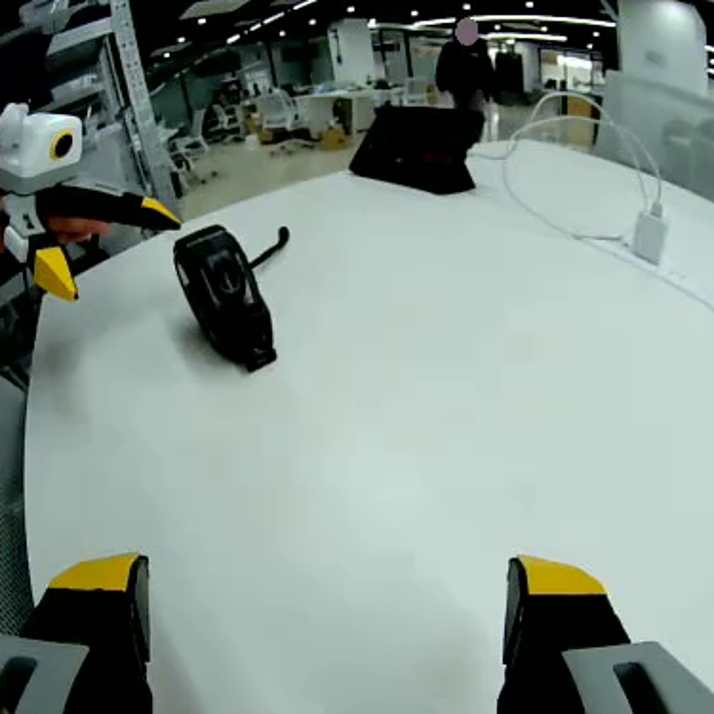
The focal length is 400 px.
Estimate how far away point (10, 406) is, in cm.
28.8
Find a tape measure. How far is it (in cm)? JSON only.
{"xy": [225, 297], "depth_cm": 26.4}
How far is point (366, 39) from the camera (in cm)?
423.0
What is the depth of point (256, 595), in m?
0.158
